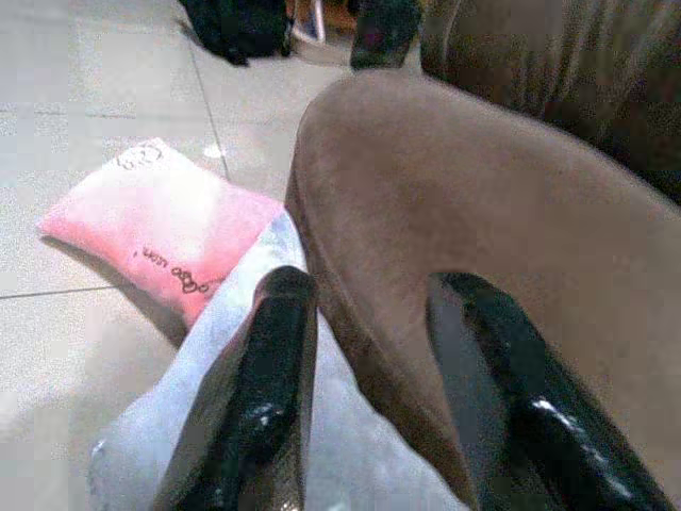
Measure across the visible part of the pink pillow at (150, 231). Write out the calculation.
Actual span ≈ 20.7 cm
Edge pixels: (123, 275), (193, 165)
Apparent span = sqrt((193 - 123)^2 + (275 - 165)^2) = 130 px
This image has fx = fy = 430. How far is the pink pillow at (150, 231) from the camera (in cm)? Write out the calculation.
Depth = focal length * actual span / apparent span = 430 * 20.7 / 130 = 68.5 cm
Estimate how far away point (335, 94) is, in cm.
52.1
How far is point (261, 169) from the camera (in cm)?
97.5
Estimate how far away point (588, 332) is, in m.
0.31
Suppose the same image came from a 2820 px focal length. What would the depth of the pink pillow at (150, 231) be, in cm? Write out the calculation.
Depth = focal length * actual span / apparent span = 2820 * 20.7 / 130 = 449.0 cm
